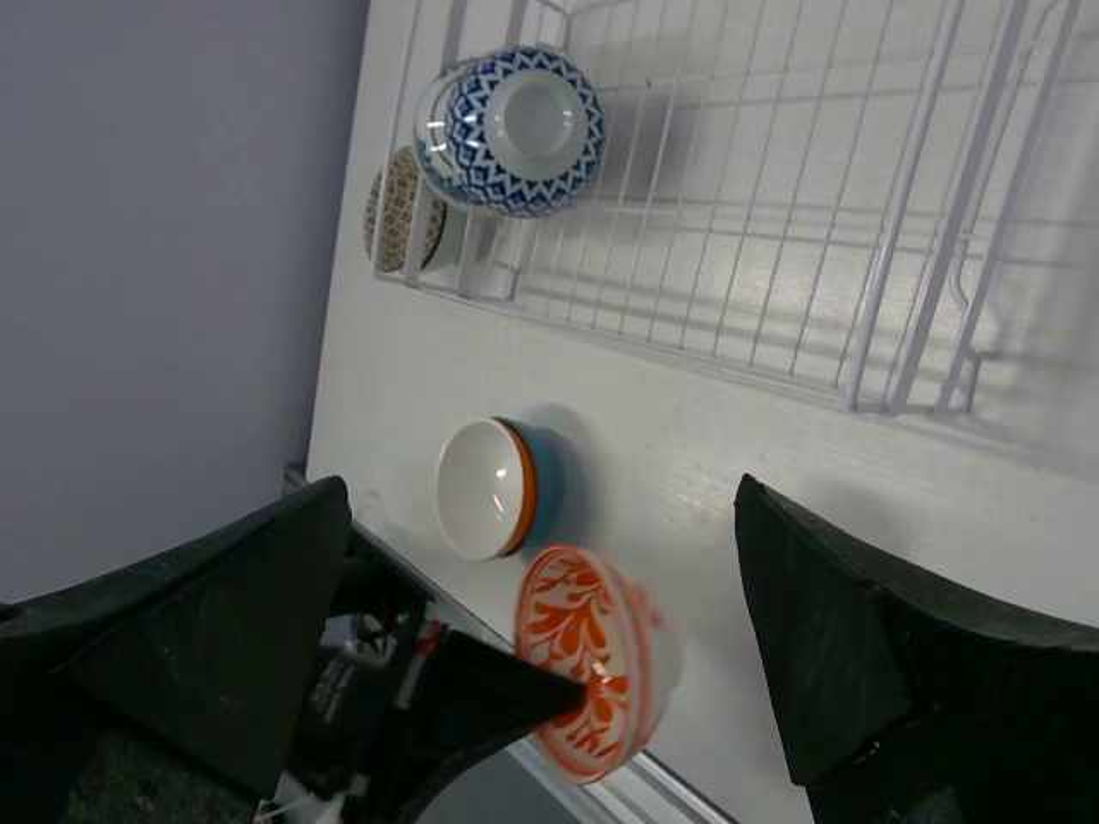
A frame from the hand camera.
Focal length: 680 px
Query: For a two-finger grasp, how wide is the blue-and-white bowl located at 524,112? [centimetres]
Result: 10.7 centimetres
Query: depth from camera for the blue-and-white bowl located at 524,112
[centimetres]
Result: 42.9 centimetres
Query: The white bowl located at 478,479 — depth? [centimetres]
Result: 59.6 centimetres
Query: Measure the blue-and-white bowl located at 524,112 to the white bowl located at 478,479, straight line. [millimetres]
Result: 307 millimetres
